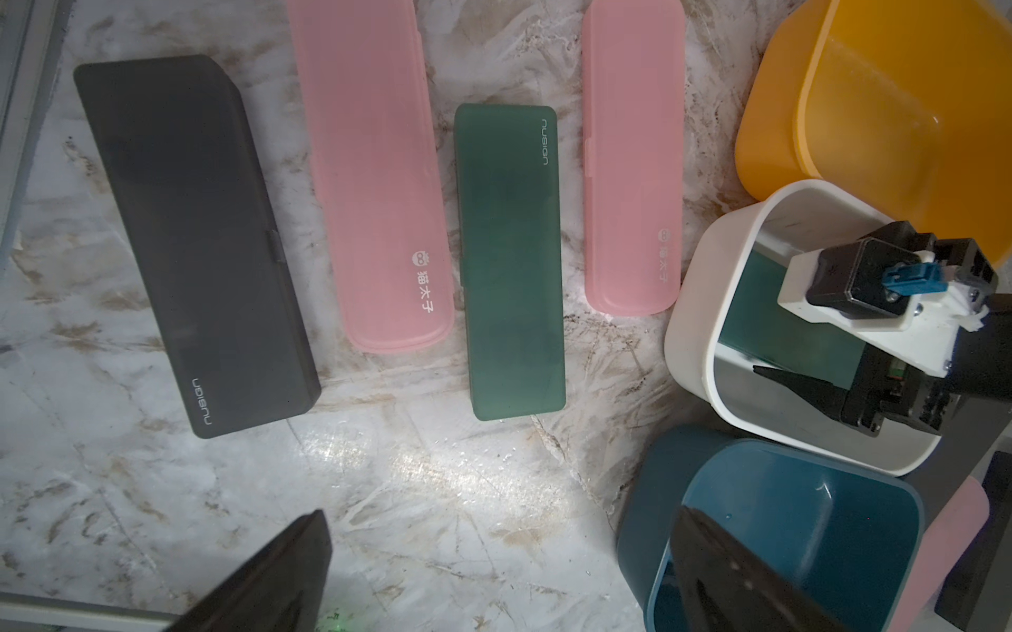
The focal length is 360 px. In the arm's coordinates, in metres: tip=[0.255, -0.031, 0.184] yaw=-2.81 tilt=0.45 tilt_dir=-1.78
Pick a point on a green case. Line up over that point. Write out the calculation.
Green case: pixel (508, 261)
Where the gripper would land: (444, 379)
Error right in the picture: about 0.042 m
Error up in the picture: about 0.080 m
Picture right, in the arm's axes = (cos(yaw), sin(yaw)) = (cos(-2.81), sin(-2.81)) = (-0.946, -0.326)
Picture up, in the arm's axes = (-sin(yaw), cos(yaw)) = (0.326, -0.946)
Move = error right * picture right + error up * picture up = 0.042 * (-0.946, -0.326) + 0.080 * (0.326, -0.946) = (-0.014, -0.089) m
Goal = tip + move = (0.255, -0.031) + (-0.014, -0.089) = (0.241, -0.120) m
Distance to move = sqrt((-0.014)^2 + (-0.089)^2) = 0.090 m
Lined up before the move (within 0.02 m)? 0.090 >= 0.02, so no
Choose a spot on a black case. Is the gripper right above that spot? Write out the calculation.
Black case: pixel (196, 239)
Where the gripper would land: (444, 379)
Error right in the picture: about -0.139 m
Error up in the picture: about 0.088 m
Picture right, in the arm's axes = (cos(yaw), sin(yaw)) = (cos(-2.81), sin(-2.81)) = (-0.946, -0.326)
Picture up, in the arm's axes = (-sin(yaw), cos(yaw)) = (0.326, -0.946)
Move = error right * picture right + error up * picture up = -0.139 * (-0.946, -0.326) + 0.088 * (0.326, -0.946) = (0.160, -0.038) m
Goal = tip + move = (0.255, -0.031) + (0.160, -0.038) = (0.415, -0.069) m
Distance to move = sqrt(0.160^2 + (-0.038)^2) = 0.164 m
Lined up (within 0.02 m)? 0.164 >= 0.02, so no
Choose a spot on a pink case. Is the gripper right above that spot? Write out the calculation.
Pink case: pixel (372, 175)
Where the gripper would land: (444, 379)
Error right in the picture: about -0.045 m
Error up in the picture: about 0.129 m
Picture right, in the arm's axes = (cos(yaw), sin(yaw)) = (cos(-2.81), sin(-2.81)) = (-0.946, -0.326)
Picture up, in the arm's axes = (-sin(yaw), cos(yaw)) = (0.326, -0.946)
Move = error right * picture right + error up * picture up = -0.045 * (-0.946, -0.326) + 0.129 * (0.326, -0.946) = (0.085, -0.107) m
Goal = tip + move = (0.255, -0.031) + (0.085, -0.107) = (0.340, -0.138) m
Distance to move = sqrt(0.085^2 + (-0.107)^2) = 0.137 m
Lined up (within 0.02 m)? 0.137 >= 0.02, so no
